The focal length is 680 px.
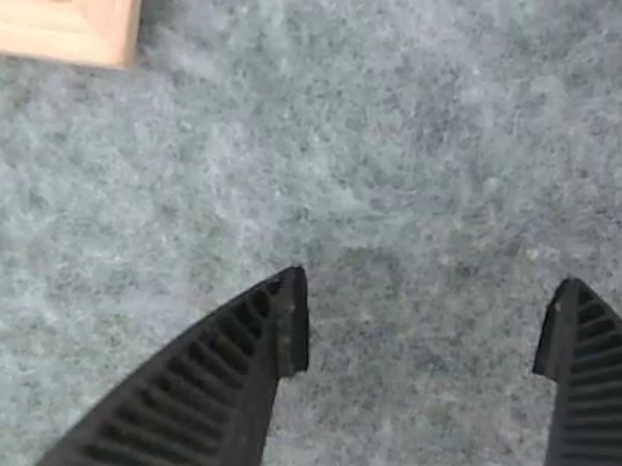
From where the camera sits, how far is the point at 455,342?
13.8 cm

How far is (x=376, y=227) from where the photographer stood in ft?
0.438

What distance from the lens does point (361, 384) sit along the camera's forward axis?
0.137 metres

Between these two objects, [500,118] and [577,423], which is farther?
[500,118]

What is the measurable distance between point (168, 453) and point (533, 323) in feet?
0.270

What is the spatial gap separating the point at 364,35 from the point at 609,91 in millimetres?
52

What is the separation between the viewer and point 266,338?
0.109 meters

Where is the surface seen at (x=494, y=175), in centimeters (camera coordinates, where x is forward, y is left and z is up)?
(13.5, -3.7, 1.2)

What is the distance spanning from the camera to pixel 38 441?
0.132 meters

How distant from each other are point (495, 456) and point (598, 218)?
5.3cm

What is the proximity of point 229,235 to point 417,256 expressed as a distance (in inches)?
1.47

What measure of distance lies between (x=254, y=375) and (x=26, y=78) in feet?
0.220

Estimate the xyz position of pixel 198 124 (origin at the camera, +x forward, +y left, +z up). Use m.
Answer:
(0.127, 0.021, 0.020)

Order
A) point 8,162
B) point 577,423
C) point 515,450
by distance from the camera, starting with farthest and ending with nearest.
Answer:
point 515,450 > point 8,162 > point 577,423

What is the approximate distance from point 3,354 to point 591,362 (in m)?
0.101

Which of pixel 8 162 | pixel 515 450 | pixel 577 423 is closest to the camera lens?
pixel 577 423

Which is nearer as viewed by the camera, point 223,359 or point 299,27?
point 223,359

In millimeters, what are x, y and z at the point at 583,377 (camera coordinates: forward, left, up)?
(101, -40, -21)

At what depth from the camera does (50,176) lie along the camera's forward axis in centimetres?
12.5

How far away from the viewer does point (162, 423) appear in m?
0.092

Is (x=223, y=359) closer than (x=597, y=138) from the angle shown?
Yes

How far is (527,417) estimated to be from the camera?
143mm

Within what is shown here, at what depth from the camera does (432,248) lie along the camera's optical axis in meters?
0.135
